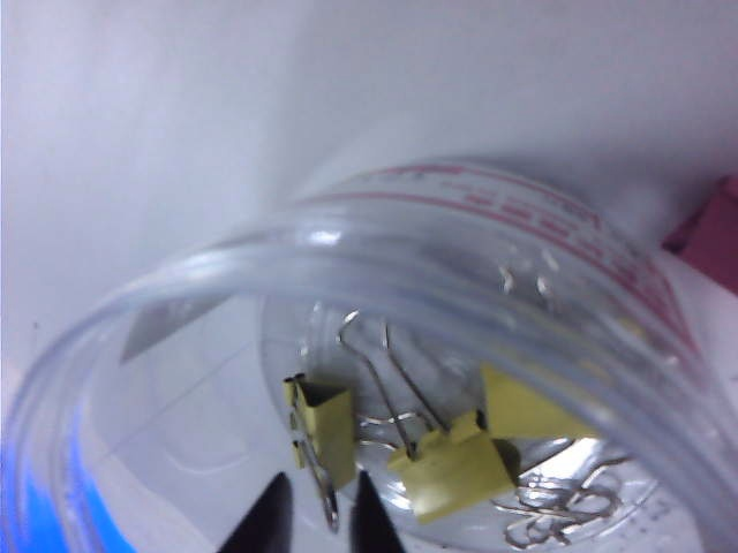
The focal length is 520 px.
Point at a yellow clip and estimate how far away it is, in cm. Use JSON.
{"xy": [457, 471], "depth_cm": 11.7}
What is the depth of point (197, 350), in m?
0.146
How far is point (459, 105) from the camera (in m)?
0.101
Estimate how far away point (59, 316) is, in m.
0.160
